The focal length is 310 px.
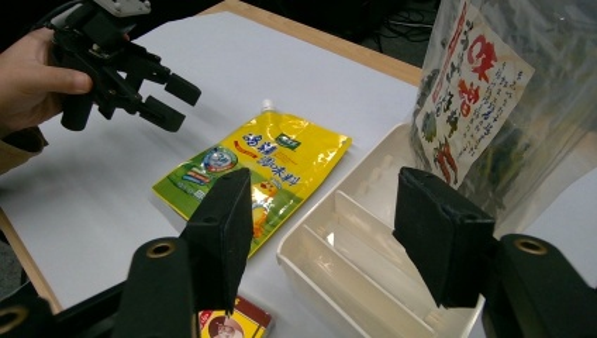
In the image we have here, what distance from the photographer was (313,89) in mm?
474

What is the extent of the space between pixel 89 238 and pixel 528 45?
41.6 cm

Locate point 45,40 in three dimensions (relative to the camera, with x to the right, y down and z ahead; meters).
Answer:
(-0.242, -0.125, 0.292)

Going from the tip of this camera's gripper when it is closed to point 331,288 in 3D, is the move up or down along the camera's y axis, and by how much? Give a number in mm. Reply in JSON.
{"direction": "down", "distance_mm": 102}

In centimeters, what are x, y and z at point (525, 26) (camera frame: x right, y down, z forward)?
(11.4, -7.2, 15.2)

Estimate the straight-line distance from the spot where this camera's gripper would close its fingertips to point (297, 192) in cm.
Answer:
23.5

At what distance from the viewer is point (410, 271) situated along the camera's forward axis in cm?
28.1

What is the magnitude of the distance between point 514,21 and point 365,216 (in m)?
0.176

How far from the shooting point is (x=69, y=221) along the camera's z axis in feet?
1.151

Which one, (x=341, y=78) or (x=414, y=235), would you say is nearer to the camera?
(x=414, y=235)

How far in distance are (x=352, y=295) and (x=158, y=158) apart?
29.7cm

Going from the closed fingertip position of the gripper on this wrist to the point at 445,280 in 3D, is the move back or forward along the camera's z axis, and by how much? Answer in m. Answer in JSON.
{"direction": "back", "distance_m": 0.038}

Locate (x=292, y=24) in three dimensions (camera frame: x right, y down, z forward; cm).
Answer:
(-1.1, -30.4, 63.6)

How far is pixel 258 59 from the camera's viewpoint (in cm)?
53.3

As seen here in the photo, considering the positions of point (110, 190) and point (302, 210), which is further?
point (110, 190)

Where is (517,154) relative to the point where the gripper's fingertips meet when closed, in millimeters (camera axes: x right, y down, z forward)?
(109, -17, 51)

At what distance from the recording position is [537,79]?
5.86 inches

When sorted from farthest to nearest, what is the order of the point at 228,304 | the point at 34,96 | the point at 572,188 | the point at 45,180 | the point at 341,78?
the point at 341,78 > the point at 45,180 > the point at 572,188 > the point at 34,96 > the point at 228,304

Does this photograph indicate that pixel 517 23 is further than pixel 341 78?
No

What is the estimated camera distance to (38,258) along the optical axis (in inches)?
12.80

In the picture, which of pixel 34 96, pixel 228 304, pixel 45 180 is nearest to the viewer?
pixel 228 304

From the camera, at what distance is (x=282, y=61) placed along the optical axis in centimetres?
52.6

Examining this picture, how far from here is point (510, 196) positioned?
0.561ft

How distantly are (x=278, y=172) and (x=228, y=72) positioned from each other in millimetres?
247

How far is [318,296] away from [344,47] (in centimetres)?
48.5

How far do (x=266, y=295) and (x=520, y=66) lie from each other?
0.261 m

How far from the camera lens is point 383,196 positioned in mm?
346
